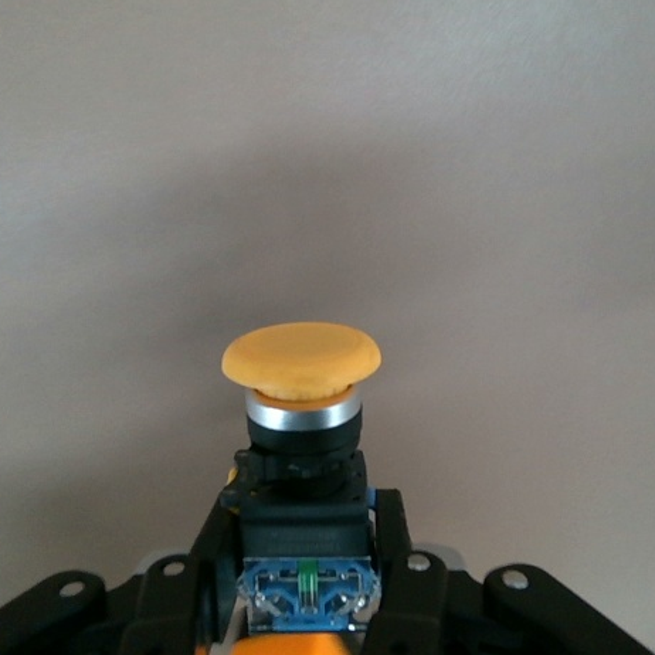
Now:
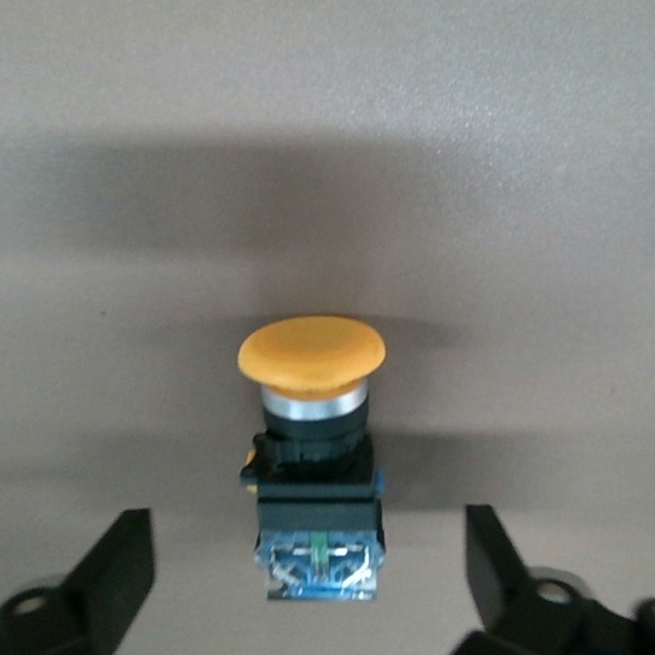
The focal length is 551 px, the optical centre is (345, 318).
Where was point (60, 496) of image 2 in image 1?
[470, 251]
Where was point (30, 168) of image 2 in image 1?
[430, 53]
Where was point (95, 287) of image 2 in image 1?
[475, 111]
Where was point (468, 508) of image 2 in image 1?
on the gripper
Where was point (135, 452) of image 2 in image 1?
[511, 208]
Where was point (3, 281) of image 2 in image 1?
[423, 126]
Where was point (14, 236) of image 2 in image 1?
[426, 96]
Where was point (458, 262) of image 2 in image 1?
out of view
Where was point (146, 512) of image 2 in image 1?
on the gripper
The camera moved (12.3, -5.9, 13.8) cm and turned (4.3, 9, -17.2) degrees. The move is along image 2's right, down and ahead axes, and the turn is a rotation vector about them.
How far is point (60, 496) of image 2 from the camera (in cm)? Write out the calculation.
Same point in image 1: (470, 251)
Lens distortion: small
With the camera's turn undone = (470, 251) rotated by (-4.3, -9, 17.2) degrees = (390, 319)
Disparity in x = 390 − 60 = 330 px
Pixels from centre = 390 − 345 = 45 px
Depth = (focal length × move right − pixels from centre × move ahead) / disparity = (551 × 12.3 − 45 × 13.8) / 330 = (6777.3 − 621) / 330 = 6156.3 / 330 = 18.7 cm
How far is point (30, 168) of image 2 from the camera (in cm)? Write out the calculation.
Same point in image 1: (430, 53)
Lens distortion: small
With the camera's turn undone = (430, 53) rotated by (-4.3, -9, 17.2) degrees = (407, 129)
Disparity in x = 407 − 30 = 377 px
Pixels from centre = 407 − 345 = 62 px
Depth = (focal length × move right − pixels from centre × move ahead) / disparity = (551 × 12.3 − 62 × 13.8) / 377 = (6777.3 − 855.6) / 377 = 5921.7 / 377 = 15.7 cm
